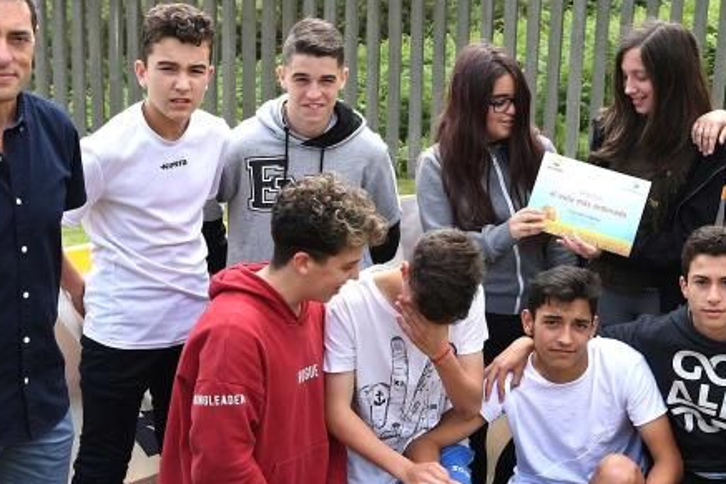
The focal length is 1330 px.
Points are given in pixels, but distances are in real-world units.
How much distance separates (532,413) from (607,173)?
2.89 feet

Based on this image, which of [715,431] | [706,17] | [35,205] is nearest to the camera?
[35,205]

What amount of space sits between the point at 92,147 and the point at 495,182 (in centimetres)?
145

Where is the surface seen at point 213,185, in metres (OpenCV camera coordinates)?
(-0.53, -0.20, 4.79)

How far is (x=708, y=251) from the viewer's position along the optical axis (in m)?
4.38

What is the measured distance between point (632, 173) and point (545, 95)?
450 centimetres

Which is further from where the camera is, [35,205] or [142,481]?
[142,481]

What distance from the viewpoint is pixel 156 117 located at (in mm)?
4553

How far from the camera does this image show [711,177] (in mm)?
4712

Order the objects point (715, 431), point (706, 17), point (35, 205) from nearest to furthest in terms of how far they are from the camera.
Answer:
1. point (35, 205)
2. point (715, 431)
3. point (706, 17)

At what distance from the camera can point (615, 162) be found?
4.78 meters

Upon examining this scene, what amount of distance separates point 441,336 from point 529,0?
5.03 m

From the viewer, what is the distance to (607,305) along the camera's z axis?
195 inches

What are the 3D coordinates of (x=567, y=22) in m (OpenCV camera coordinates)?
(1.43, -1.53, 9.22)

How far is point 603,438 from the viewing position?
15.0 feet

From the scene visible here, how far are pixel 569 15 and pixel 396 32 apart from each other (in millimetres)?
1343

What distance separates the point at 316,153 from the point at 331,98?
8.2 inches

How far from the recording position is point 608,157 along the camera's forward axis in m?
4.77

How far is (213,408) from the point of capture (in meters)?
4.11

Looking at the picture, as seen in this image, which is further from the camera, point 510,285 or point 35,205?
point 510,285

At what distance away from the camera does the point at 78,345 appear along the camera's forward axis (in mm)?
5010

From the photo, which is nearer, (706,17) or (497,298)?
(497,298)

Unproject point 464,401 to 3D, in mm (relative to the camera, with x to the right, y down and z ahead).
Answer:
(353, 555, 4594)
